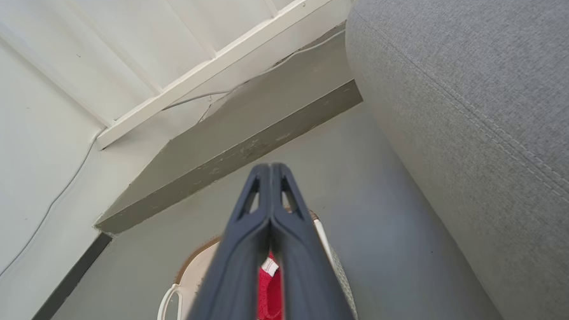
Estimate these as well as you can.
1. Less than 2000 millimeters between the lens and the point at (x=223, y=104)? Yes or no?
yes
2. What's the 3D distance the point at (x=157, y=163) to the point at (x=223, y=104) in mm?
approx. 302 millimeters
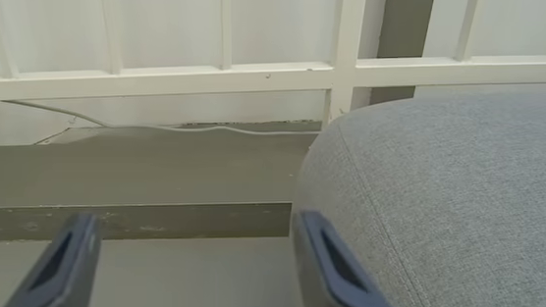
3. Less than 2000 millimeters between the lens and the point at (x=230, y=103)? Yes or no?
yes
4. What's the 3D distance the point at (x=64, y=58) to the point at (x=54, y=283) in mm?
approx. 1074 millimeters
